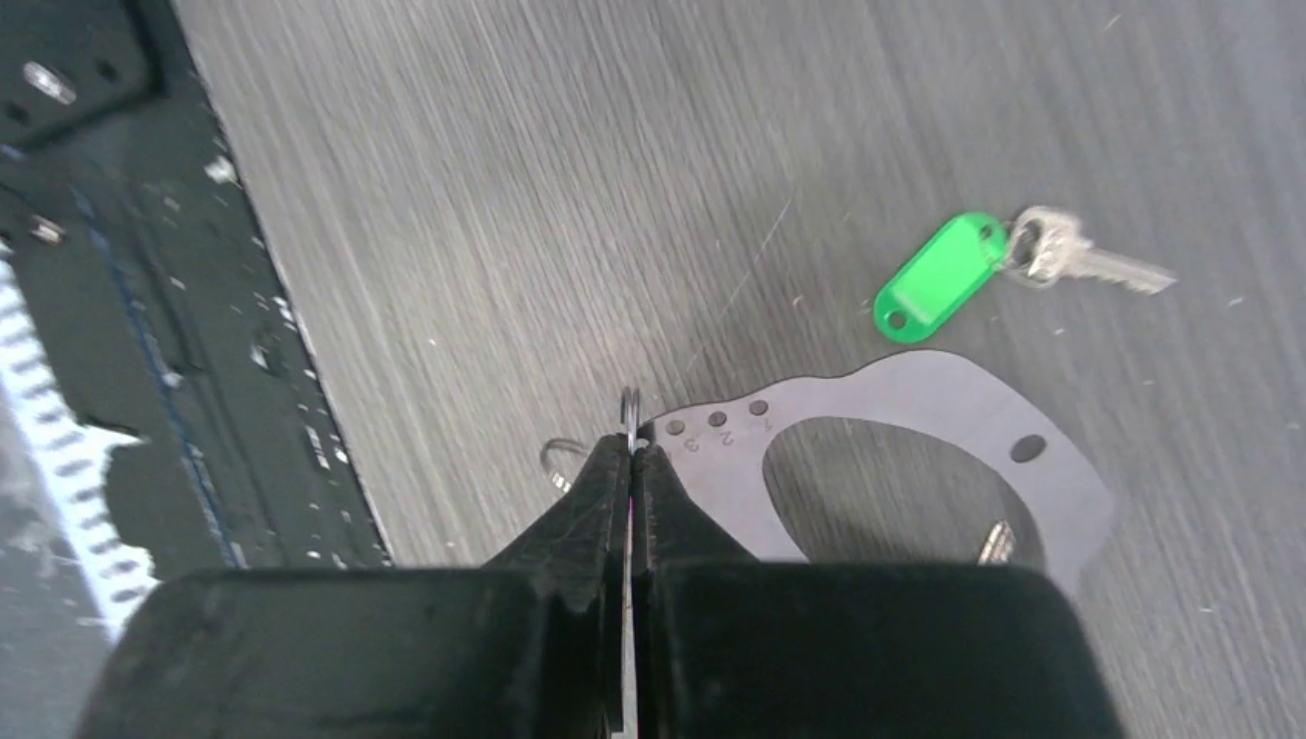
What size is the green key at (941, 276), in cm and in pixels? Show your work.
Real size ≈ 5.1 cm
Opposite edges: (884, 334), (998, 220)
Apparent size = √((998 − 884)² + (334 − 220)²) = 161 px
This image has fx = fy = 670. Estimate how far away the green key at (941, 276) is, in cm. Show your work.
Depth = focal length × real size ÷ apparent size = 670 × 5.1 ÷ 161 = 21.2 cm
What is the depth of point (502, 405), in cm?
24.2
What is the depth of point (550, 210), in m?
0.23
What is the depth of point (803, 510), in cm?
23.4
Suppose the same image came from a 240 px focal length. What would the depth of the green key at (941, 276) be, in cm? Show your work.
Depth = focal length × real size ÷ apparent size = 240 × 5.1 ÷ 161 = 7.6 cm
